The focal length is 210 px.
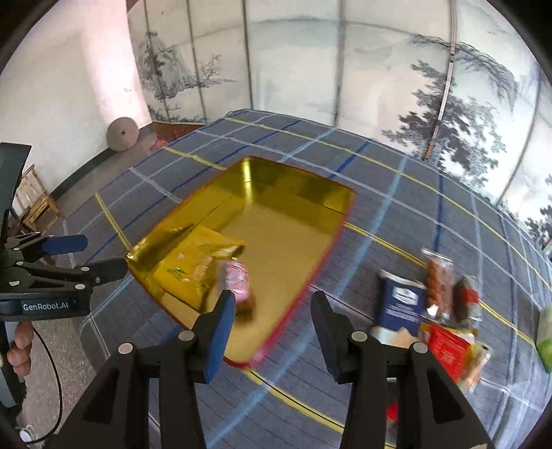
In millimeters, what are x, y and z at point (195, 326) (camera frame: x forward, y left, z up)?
(80, 32, -37)

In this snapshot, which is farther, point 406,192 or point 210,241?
point 406,192

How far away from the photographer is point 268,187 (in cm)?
33.0

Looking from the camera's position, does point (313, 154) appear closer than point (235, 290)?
No

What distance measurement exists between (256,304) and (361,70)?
39.67 inches

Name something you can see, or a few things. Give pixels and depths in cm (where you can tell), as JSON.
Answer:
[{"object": "dark blue pack", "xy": [400, 301], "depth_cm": 18.6}, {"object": "pink pack", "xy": [238, 280], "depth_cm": 17.4}, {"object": "tray", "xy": [293, 235], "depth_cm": 27.0}, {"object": "clear sausage pack", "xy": [438, 280]}, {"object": "yellow bag", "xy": [197, 263], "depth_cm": 22.0}, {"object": "red pack", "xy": [449, 349]}]

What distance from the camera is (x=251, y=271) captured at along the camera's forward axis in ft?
0.783

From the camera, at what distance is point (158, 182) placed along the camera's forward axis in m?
0.366

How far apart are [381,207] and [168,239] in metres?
0.313

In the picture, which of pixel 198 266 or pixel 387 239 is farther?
pixel 387 239

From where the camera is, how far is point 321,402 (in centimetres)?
14.4

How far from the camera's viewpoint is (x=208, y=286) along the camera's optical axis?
217 mm

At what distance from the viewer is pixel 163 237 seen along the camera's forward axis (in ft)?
0.769

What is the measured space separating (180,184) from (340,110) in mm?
895

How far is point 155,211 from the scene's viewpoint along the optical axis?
1.019ft

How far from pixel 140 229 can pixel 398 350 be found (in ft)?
1.126

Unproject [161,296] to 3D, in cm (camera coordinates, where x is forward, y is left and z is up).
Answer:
(21.5, 12.7, -6.6)

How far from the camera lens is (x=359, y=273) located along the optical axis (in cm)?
22.9
